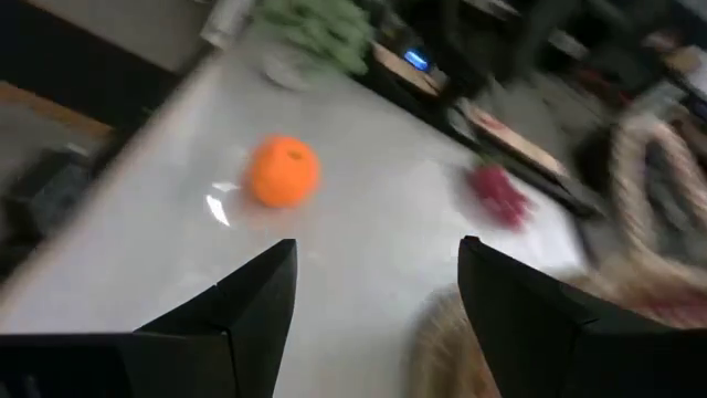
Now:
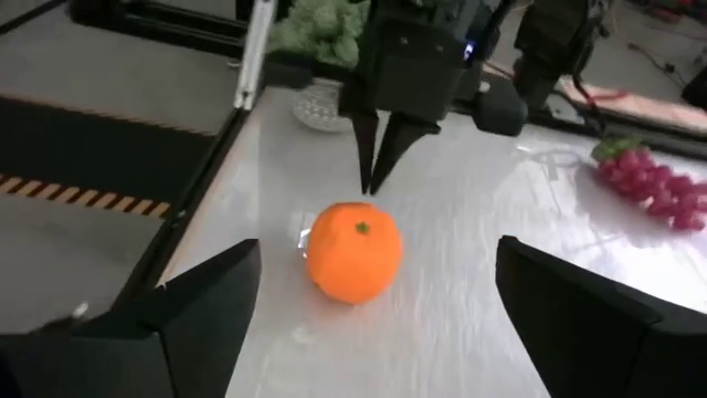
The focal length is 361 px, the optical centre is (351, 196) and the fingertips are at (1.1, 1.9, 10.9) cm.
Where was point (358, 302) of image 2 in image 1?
[279, 207]
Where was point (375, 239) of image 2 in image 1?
[301, 163]
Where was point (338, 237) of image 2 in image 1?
[276, 156]
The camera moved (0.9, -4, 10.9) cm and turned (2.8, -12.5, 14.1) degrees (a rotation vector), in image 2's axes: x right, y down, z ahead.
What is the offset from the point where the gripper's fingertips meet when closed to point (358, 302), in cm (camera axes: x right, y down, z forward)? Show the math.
Same point in image 1: (279, 207)
Lens distortion: small
With the camera's turn undone = (279, 207) rotated by (-2.8, 12.5, -14.1) degrees = (365, 232)
Disparity in y = 232 - 302 = -70 px
Pixels from centre = 232 - 196 = 36 px
Depth = (focal length * move down - pixels from centre * move ahead) / disparity = (361 * (-4) - 36 * 10.9) / (-70) = (-1444 - 392.4) / (-70) = -1836.4 / (-70) = 26.2 cm
Right of the camera = (x - centre x) * depth / focal length = (358 - 351) * 26.2 / 361 = 0.5 cm
Down from the camera = (y - centre y) * depth / focal length = (302 - 196) * 26.2 / 361 = 7.7 cm
Offset = (right, down, depth) - fingertips = (0.5, 7.7, 26.2) - (1.1, 1.9, 10.9) = (-0.6, 5.8, 15.3) cm
Between the fingers? no
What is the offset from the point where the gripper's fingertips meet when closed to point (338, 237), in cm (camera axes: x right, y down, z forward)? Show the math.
Same point in image 1: (276, 156)
Lens distortion: small
With the camera's turn undone = (276, 156) rotated by (-2.8, 12.5, -14.1) degrees = (350, 184)
Disparity in y = 184 - 237 = -53 px
Pixels from centre = 184 - 196 = -12 px
Depth = (focal length * move down - pixels from centre * move ahead) / disparity = (361 * (-4) - (-12) * 10.9) / (-53) = (-1444 - (-130.8)) / (-53) = -1313.2 / (-53) = 24.8 cm
Right of the camera = (x - centre x) * depth / focal length = (338 - 351) * 24.8 / 361 = -0.9 cm
Down from the camera = (y - centre y) * depth / focal length = (237 - 196) * 24.8 / 361 = 2.8 cm
Offset = (right, down, depth) - fingertips = (-0.9, 2.8, 24.8) - (1.1, 1.9, 10.9) = (-2.0, 0.9, 13.9) cm
Between the fingers? no
